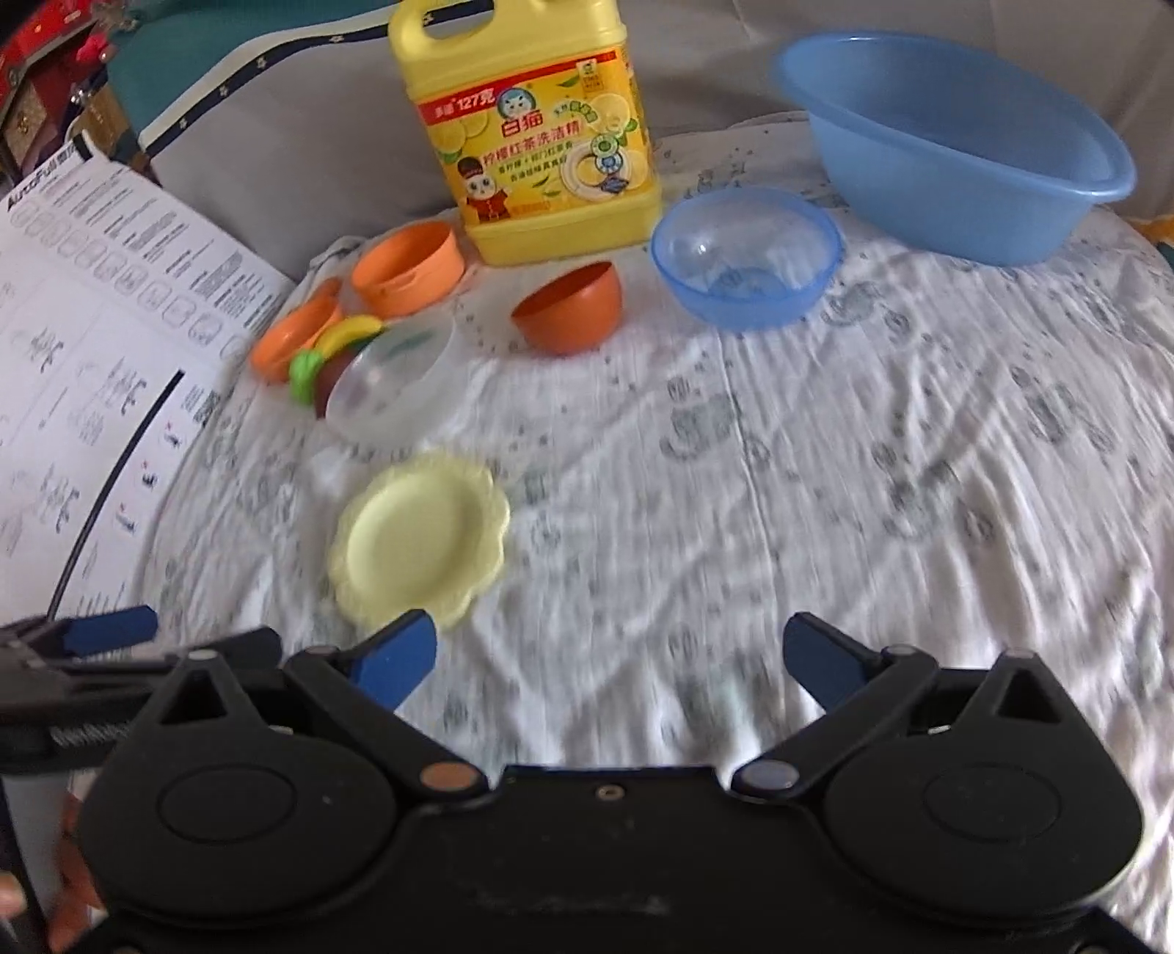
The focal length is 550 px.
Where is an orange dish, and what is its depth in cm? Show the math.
Location: (572, 312)
Edge pixels: (522, 333), (621, 294)
Size in the image = √((621 - 522)² + (333 - 294)²) = 106 px
Real size ≈ 5.8 cm
Distance from the camera = focal length × real size / size in the image = 550 × 5.8 / 106 = 30.1 cm
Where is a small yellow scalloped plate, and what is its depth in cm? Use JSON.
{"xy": [422, 538], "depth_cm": 25.6}
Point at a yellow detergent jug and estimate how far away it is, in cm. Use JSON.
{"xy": [527, 104], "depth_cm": 28.3}
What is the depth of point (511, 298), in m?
0.35
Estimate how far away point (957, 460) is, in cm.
21.3
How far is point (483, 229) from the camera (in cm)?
36.8
